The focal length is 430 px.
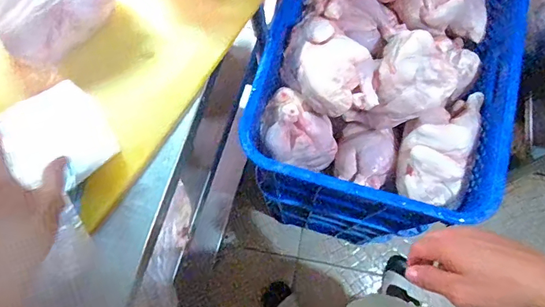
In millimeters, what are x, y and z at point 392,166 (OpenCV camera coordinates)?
(197, 20, 691)

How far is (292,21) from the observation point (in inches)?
26.66

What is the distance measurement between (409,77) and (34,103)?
1.650 feet

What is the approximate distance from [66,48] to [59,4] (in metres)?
0.06

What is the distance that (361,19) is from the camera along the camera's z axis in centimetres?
67.2

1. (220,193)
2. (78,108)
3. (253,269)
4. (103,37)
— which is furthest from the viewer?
(253,269)

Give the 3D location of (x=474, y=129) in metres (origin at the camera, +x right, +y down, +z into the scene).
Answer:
(0.305, -0.037, 0.625)

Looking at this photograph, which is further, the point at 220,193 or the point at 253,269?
the point at 253,269

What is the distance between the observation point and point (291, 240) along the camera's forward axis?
56.36 inches

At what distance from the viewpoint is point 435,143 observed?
2.056ft

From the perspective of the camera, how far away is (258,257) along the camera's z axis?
1.42m

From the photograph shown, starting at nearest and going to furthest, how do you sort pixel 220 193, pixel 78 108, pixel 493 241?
pixel 493 241
pixel 78 108
pixel 220 193

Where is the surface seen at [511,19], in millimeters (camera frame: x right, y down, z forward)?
(384, -214, 645)

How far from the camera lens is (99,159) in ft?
1.82

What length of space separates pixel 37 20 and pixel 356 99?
0.42m

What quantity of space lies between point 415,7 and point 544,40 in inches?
33.01

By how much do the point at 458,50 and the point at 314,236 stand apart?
2.902 feet

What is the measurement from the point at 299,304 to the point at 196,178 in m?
0.67

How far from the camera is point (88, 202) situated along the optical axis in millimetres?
569

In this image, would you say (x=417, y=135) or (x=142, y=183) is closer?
(x=142, y=183)

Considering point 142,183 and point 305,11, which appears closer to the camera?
point 142,183

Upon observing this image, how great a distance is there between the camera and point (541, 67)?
4.112ft

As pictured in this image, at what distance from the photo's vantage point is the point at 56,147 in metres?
0.54
